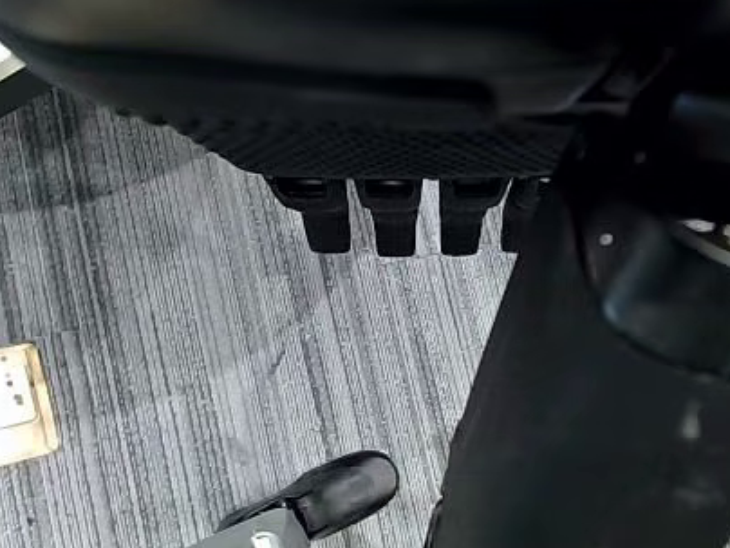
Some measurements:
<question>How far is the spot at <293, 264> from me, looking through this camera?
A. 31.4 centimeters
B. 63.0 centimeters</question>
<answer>B</answer>
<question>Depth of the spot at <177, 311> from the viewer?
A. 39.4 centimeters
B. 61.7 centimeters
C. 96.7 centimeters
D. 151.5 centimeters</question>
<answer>B</answer>
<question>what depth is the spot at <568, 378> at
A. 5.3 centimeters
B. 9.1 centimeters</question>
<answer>A</answer>
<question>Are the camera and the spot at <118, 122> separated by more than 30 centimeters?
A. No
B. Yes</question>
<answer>B</answer>
